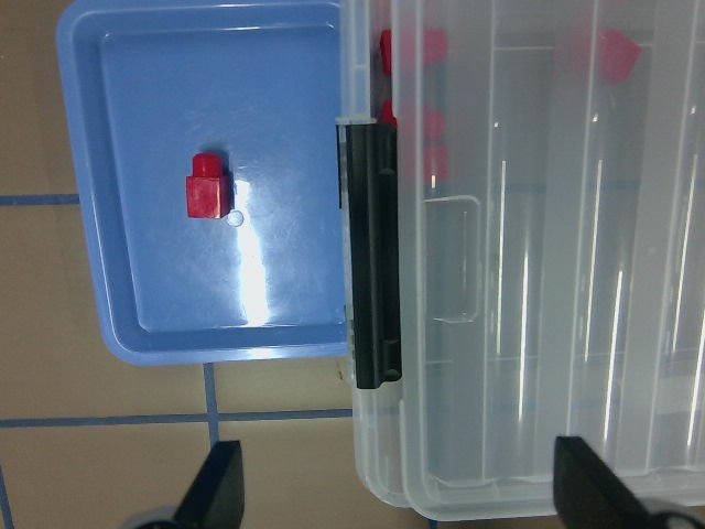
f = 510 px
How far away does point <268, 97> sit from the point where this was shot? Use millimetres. Estimated at 472mm.
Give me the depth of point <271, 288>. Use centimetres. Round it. It's roughly 52cm from the lens.
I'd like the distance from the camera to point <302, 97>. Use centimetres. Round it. 47cm, roughly.
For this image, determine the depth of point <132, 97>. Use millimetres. I'd estimate 468mm.
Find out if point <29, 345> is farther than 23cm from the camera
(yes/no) yes
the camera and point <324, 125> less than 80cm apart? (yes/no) yes
